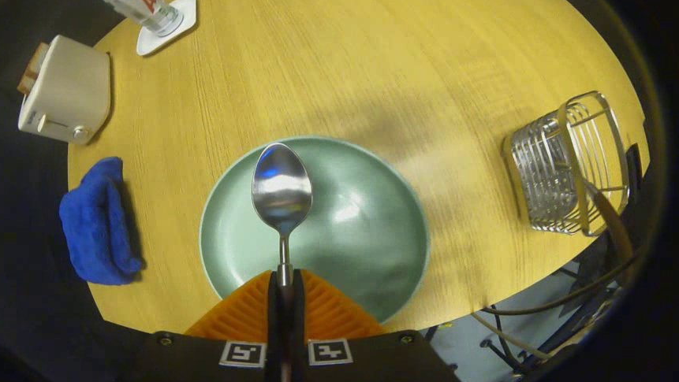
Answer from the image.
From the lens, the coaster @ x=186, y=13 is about 258 millimetres away.
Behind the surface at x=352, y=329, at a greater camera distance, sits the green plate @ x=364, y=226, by 122 millimetres.
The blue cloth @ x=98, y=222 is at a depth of 182 millimetres.
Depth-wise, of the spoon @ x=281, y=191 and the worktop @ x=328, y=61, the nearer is the spoon.
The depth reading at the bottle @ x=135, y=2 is 155 millimetres.
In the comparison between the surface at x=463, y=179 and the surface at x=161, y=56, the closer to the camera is the surface at x=463, y=179.
